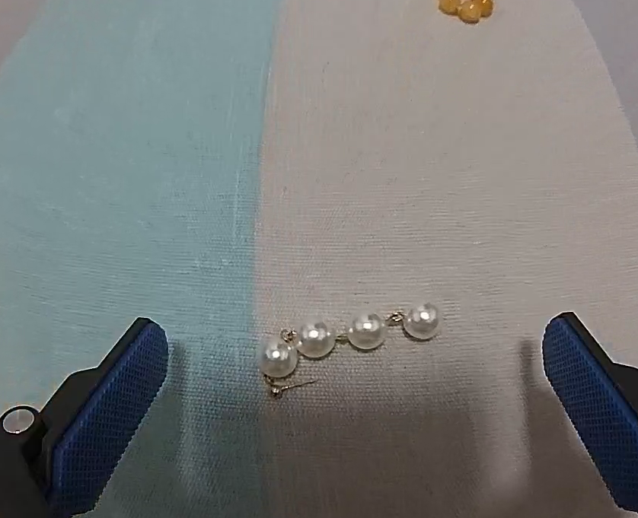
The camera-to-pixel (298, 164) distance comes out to 158 mm.
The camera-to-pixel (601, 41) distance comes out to 181 mm.
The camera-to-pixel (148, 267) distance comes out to 145 mm.
